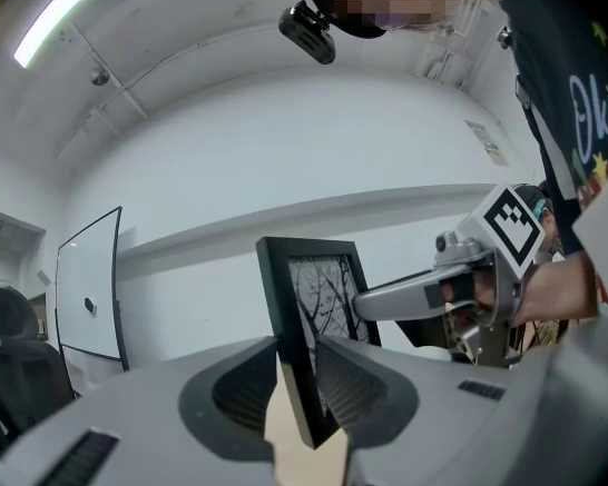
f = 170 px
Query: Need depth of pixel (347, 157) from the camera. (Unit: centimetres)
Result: 86.6 cm
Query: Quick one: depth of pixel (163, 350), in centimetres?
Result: 76.0 cm
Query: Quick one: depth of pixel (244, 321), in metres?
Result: 0.808 m
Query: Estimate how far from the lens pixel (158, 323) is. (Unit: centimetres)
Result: 80.1 cm
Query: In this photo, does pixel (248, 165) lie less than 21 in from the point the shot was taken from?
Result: nope
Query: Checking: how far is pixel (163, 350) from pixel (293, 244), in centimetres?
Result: 132.0 cm
